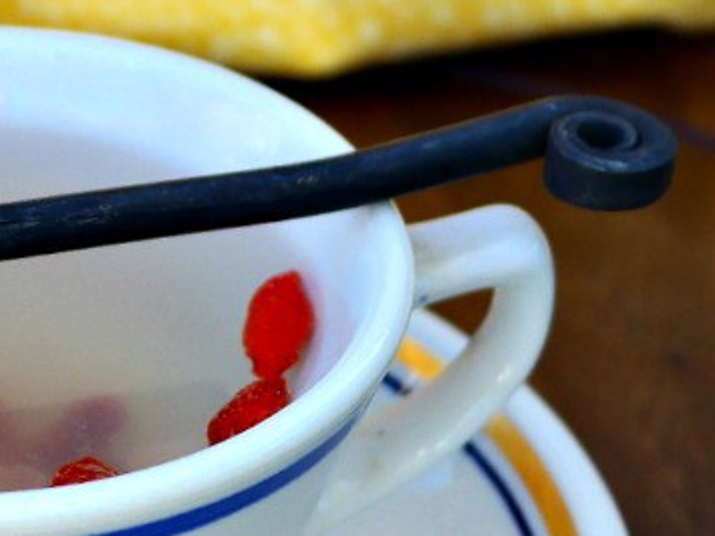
Looking through the camera, the teacup handle seen at 472,373 is about 0.326 meters away.
In this image, the depth of the spot at pixel 196,99 is roughly 0.332 meters.
The teacup handle seen at 472,373 and the spot at pixel 196,99 are 0.045 meters apart.
A string stretched from the spot at pixel 444,510 to the spot at pixel 633,146 would measure 0.063 meters.
The camera sees the spot at pixel 146,97 at a depth of 0.335 meters.
The camera is separated from the spot at pixel 633,146 by 0.305 meters.
